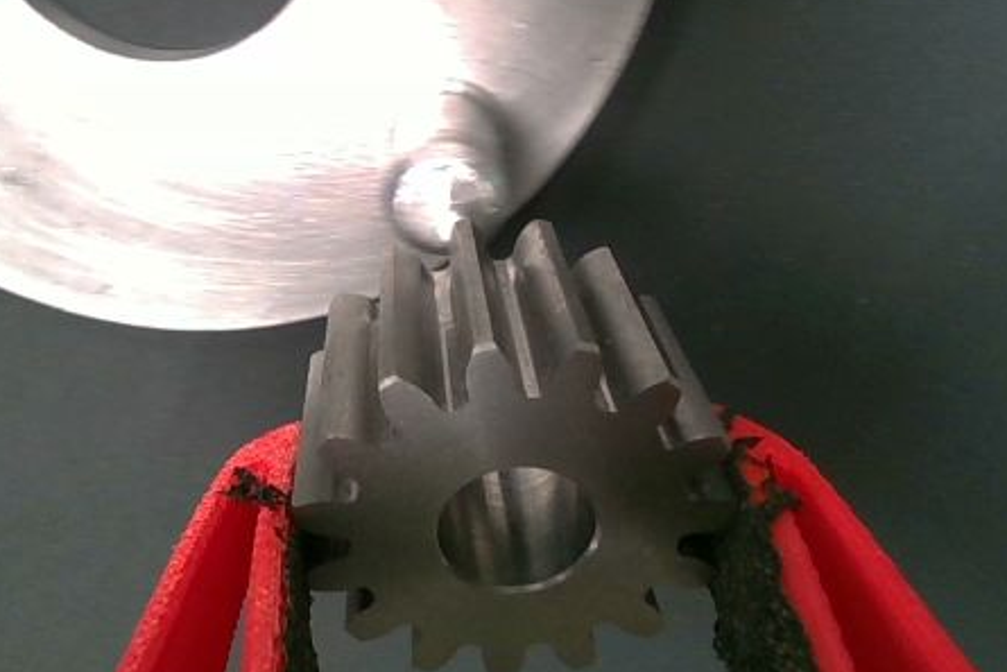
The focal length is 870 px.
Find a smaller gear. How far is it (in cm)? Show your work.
Pixel: (514, 446)
Edges: (302, 450), (727, 450)
Size in pixels = 727 - 302 = 425 px
Physical size: about 3.9 cm
Distance = focal length * physical size / size in pixels = 870 * 3.9 / 425 = 8.0 cm
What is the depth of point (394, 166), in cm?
12.4
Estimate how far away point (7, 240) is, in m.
0.13
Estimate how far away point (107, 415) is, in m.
0.15
